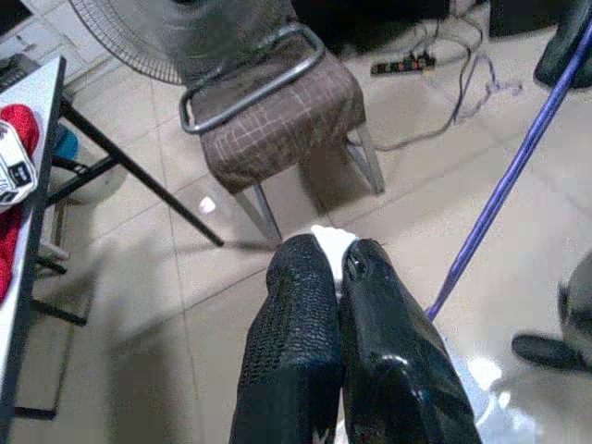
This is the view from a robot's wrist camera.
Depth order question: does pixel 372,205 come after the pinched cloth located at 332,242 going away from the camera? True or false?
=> true
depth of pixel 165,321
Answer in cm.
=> about 121.0 centimetres
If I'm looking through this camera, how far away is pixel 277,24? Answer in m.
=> about 1.064 metres
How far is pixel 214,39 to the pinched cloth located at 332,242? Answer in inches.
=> about 36.4 inches
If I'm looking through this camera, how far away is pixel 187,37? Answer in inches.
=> about 32.8 inches
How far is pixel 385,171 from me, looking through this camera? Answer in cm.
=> about 120.4 centimetres
